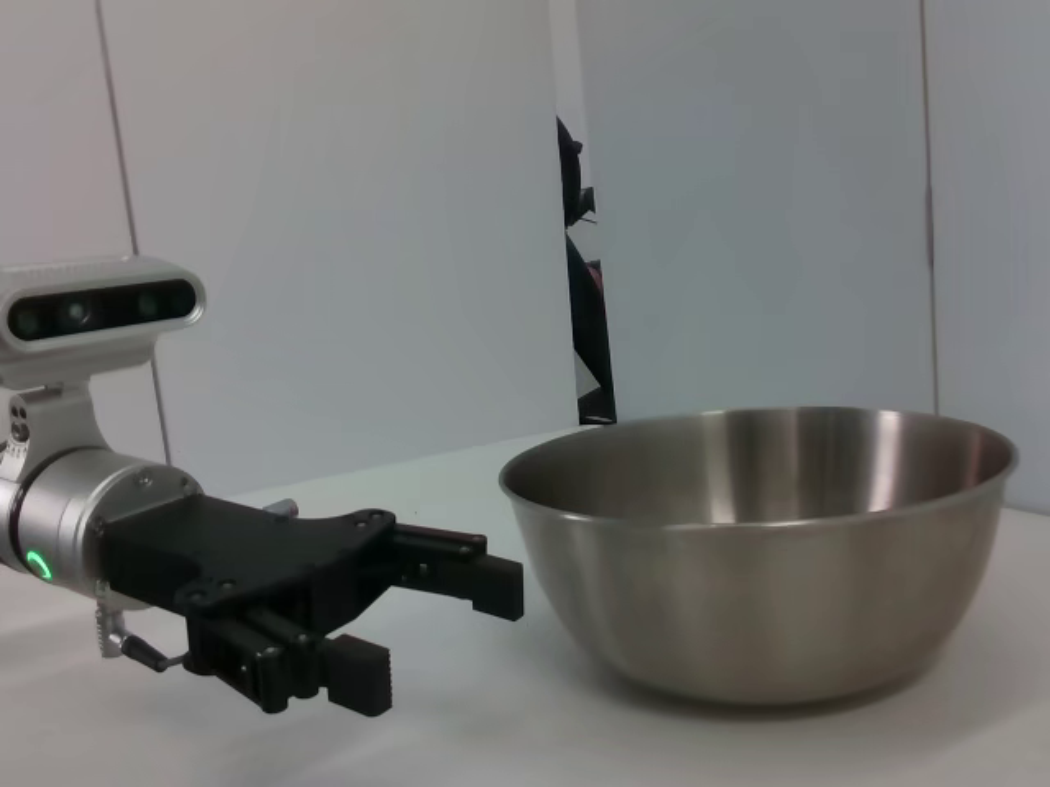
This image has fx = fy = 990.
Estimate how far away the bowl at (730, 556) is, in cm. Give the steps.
True span ≈ 17.8 cm
Edge pixels: (529, 556), (988, 556)
Apparent span = 988 − 529 = 459 px
Distance = focal length × true span ÷ apparent span = 990 × 17.8 ÷ 459 = 38.4 cm
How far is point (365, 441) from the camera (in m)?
0.903
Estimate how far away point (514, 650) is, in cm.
47.6
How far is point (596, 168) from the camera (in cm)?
93.4
